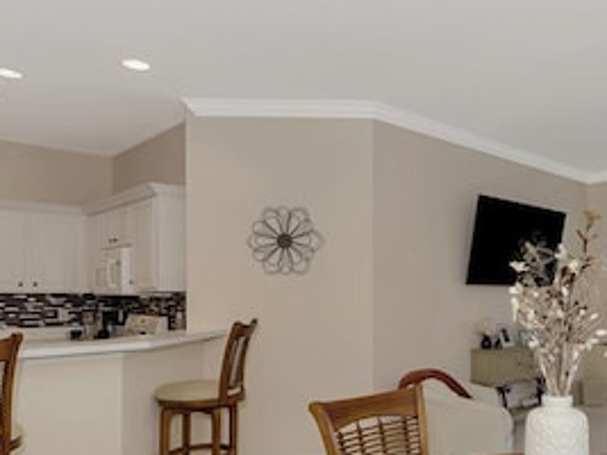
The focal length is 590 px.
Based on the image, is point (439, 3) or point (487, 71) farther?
point (487, 71)

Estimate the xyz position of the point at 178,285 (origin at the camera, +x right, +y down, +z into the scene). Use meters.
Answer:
(-0.88, 0.48, 4.98)

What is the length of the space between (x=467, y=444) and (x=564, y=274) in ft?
6.90

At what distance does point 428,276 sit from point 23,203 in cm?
364

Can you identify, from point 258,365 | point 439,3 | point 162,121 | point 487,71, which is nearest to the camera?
point 439,3

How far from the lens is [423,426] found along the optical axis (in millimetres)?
2029

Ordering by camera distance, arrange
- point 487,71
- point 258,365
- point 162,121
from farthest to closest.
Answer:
point 162,121 → point 258,365 → point 487,71

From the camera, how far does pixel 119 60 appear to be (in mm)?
4060

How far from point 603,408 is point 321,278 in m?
3.45

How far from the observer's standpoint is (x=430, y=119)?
4660 mm

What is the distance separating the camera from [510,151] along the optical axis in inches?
209

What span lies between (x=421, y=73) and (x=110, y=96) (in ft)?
7.44

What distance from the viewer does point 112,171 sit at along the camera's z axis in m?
6.62

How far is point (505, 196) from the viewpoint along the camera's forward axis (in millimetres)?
5295

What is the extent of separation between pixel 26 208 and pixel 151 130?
4.47 feet

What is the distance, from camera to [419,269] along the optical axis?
4.60 metres

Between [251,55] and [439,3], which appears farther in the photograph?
[251,55]

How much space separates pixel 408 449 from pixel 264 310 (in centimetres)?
252

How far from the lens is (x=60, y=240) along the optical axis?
20.3 feet

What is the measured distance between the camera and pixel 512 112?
4.35 meters

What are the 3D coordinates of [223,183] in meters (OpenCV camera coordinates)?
(-0.49, -0.29, 4.60)

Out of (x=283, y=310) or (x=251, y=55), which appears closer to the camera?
(x=251, y=55)

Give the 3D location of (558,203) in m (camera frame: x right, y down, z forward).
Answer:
(2.69, -0.27, 5.82)
